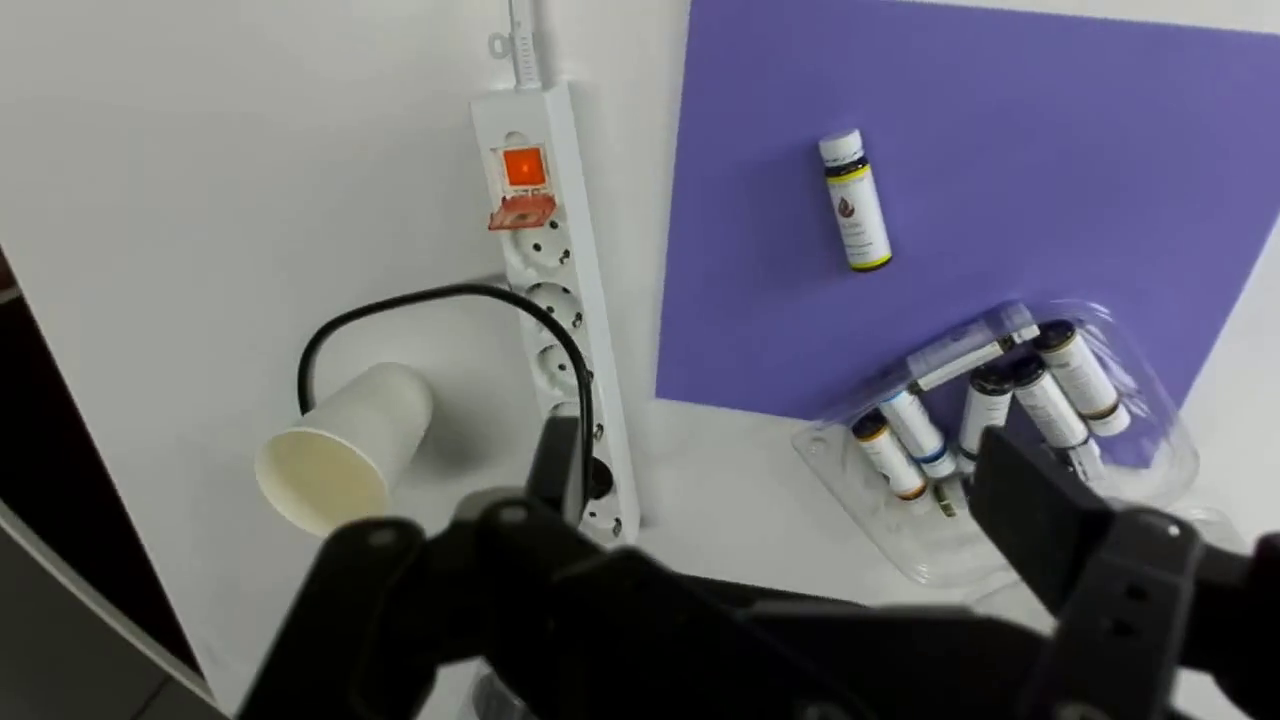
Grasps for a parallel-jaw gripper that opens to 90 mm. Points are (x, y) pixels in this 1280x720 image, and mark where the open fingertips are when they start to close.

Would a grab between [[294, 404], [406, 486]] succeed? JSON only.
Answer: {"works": true}

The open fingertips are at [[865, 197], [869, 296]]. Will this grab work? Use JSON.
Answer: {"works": false, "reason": "finger_hits_object"}

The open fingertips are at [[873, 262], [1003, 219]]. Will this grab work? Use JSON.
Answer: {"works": false, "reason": "finger_hits_object"}

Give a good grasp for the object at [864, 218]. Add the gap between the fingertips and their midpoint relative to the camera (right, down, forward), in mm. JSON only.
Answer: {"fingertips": [[815, 210], [894, 185]], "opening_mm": 46, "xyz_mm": [121, -96, 423]}

